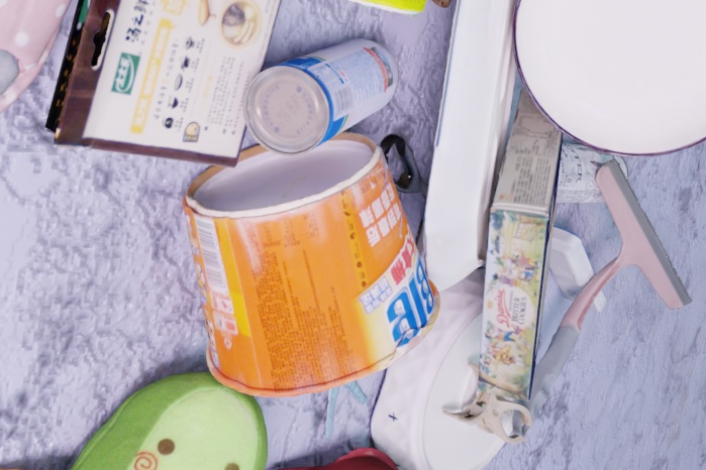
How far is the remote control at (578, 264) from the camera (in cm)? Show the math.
Opposite edges: (563, 229), (597, 311)
Actual span across the view ≈ 9.1 cm
Apparent span = √((597 − 563)² + (311 − 229)²) = 89 px
Focal length ≈ 930 px
Depth = focal length × actual span / apparent span = 930 × 9.1 / 89 = 95.1 cm
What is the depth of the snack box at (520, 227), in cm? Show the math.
Opposite edges: (536, 104), (498, 396)
Actual span across the view ≈ 23.6 cm
Apparent span = √((536 − 498)² + (396 − 104)²) = 294 px
Depth = focal length × actual span / apparent span = 930 × 23.6 / 294 = 74.7 cm
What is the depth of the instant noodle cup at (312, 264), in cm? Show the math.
Opposite edges: (260, 145), (299, 395)
Actual span across the view ≈ 15.6 cm
Apparent span = √((299 − 260)² + (395 − 145)²) = 253 px
Depth = focal length × actual span / apparent span = 930 × 15.6 / 253 = 57.3 cm
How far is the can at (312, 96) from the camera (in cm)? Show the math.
Opposite edges: (247, 124), (397, 67)
Actual span across the view ≈ 10.2 cm
Apparent span = √((397 − 247)² + (124 − 67)²) = 160 px
Depth = focal length × actual span / apparent span = 930 × 10.2 / 160 = 59.3 cm
